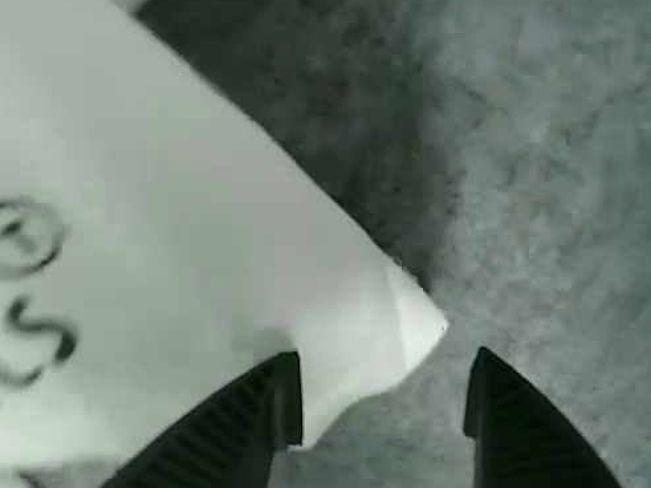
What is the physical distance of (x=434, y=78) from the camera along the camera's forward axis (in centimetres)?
12.1

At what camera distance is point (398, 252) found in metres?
0.137

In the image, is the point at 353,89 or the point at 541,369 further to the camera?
the point at 541,369

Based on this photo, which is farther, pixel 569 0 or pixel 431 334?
pixel 431 334

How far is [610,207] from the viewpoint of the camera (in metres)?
0.133

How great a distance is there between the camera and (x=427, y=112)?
0.124 metres

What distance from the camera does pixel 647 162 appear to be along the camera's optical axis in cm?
12.9

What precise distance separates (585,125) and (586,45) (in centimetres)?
1.6

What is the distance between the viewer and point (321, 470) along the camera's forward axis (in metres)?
0.167

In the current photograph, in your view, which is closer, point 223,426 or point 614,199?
point 223,426

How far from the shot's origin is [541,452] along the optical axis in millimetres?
91

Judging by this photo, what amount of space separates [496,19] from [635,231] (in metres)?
0.058

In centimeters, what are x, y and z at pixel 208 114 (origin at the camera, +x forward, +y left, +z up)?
(12.3, 2.4, 2.6)

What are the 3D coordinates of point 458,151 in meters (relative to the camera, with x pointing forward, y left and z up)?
(0.127, -0.028, 0.019)

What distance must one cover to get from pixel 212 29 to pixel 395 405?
0.332ft

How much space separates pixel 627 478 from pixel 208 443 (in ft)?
0.440

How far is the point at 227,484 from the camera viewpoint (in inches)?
3.62
